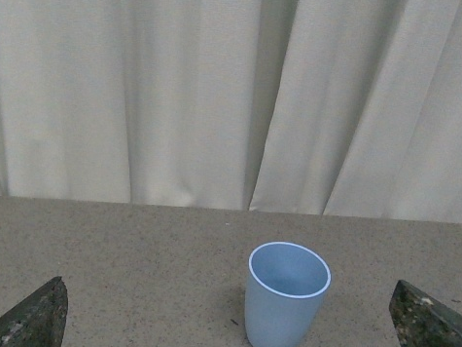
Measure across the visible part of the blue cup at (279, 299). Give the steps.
Actual size ≈ 7.0 cm
Opposite edges: (245, 296), (321, 303)
Size in the image = sqrt((321 - 245)^2 + (303 - 296)^2) = 76 px
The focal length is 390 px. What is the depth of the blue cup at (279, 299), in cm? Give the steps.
Depth = focal length * actual size / size in the image = 390 * 7.0 / 76 = 35.9 cm
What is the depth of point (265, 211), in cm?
65.7
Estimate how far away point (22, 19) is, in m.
0.506
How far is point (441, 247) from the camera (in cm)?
59.3
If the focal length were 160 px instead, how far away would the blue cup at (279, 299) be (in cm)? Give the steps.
Depth = focal length * actual size / size in the image = 160 * 7.0 / 76 = 14.7 cm
